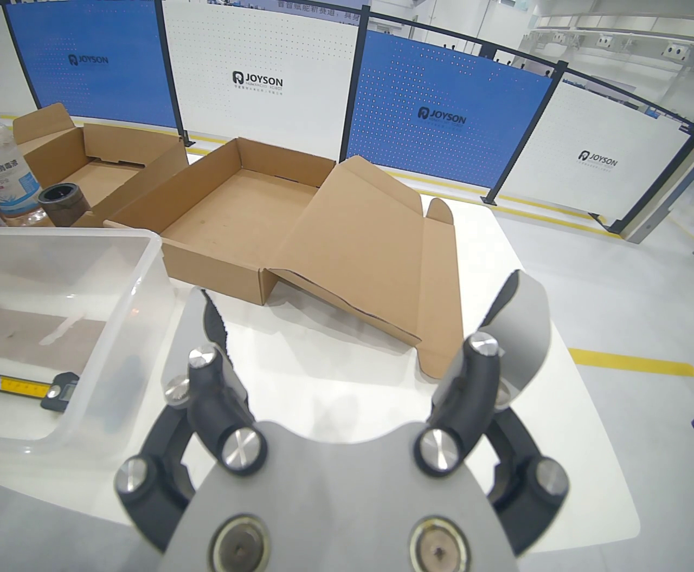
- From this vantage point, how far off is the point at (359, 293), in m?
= 0.31
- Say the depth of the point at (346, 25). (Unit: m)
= 1.70
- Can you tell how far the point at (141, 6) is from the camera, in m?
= 1.63
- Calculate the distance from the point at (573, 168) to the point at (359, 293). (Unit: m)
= 2.89
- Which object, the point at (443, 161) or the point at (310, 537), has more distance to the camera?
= point at (443, 161)
